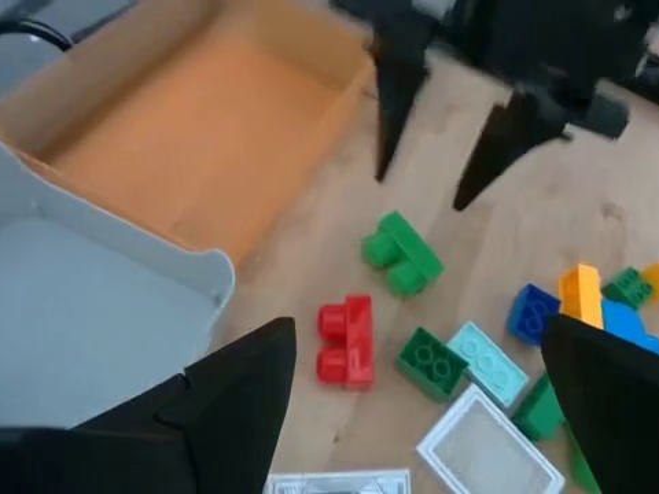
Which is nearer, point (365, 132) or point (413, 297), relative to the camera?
point (413, 297)

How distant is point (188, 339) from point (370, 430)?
14.2cm

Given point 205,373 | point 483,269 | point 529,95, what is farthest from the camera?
point 483,269

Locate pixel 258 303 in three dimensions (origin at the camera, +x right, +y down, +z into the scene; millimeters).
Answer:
(-52, 43, 344)

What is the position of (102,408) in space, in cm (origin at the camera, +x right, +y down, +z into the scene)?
(-14.3, 10.2, 29.5)

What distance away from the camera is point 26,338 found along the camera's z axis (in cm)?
31.0

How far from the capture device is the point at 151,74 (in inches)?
16.70

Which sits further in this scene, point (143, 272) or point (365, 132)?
point (365, 132)

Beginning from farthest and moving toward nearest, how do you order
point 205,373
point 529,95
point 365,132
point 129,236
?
point 365,132 > point 129,236 > point 529,95 > point 205,373

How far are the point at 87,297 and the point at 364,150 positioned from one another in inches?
10.26

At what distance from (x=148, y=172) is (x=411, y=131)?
9.75 inches

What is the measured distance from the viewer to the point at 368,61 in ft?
1.362

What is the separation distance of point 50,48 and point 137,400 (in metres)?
1.685

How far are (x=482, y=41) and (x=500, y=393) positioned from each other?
0.245m

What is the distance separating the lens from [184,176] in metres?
0.385

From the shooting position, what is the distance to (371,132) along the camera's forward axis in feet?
1.448

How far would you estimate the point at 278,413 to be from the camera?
0.094 metres

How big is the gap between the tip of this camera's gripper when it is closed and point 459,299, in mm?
276

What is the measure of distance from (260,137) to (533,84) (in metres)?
0.258

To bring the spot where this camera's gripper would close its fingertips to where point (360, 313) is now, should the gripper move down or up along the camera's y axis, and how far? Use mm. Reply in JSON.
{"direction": "down", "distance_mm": 27}

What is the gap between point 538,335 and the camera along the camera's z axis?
0.340m

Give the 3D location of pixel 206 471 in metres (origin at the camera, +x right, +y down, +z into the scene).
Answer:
(-0.018, 0.033, 0.066)

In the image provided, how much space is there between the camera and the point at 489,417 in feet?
1.004

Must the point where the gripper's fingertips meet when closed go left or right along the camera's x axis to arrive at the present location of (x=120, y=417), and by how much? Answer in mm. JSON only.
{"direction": "left", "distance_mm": 50}

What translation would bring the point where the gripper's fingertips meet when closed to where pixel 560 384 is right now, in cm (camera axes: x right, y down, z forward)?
(2.9, 1.0, -1.6)

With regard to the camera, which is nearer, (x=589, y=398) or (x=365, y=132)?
(x=589, y=398)

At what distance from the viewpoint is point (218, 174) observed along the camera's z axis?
1.284 feet
